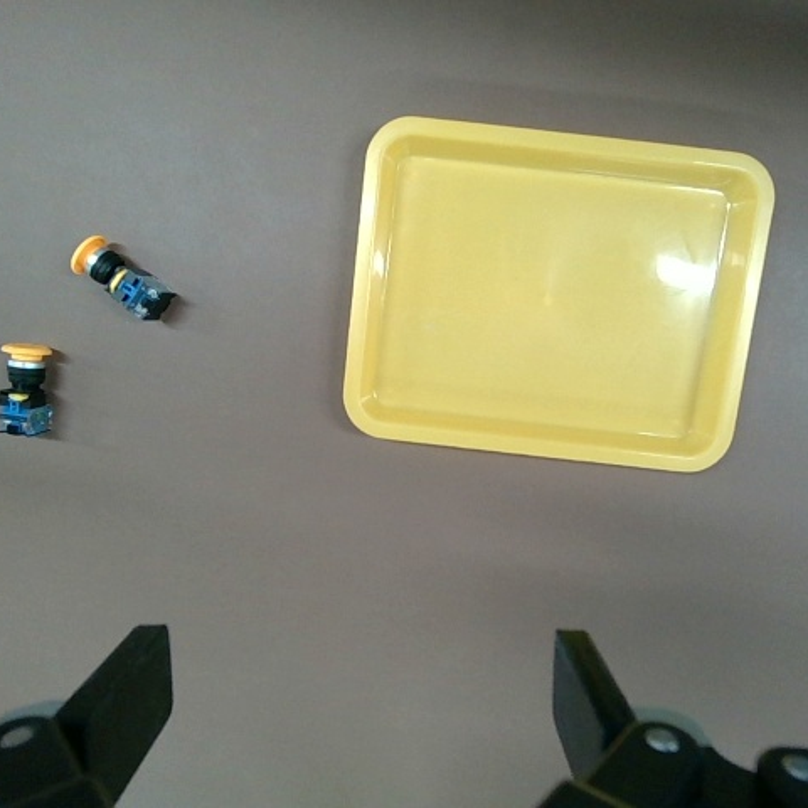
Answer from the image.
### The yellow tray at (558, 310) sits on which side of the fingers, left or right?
right

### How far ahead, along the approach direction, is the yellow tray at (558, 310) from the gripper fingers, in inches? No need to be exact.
16

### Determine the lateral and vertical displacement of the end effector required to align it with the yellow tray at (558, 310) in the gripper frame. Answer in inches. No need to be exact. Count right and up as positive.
[6, 4]

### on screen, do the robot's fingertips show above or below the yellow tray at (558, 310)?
below

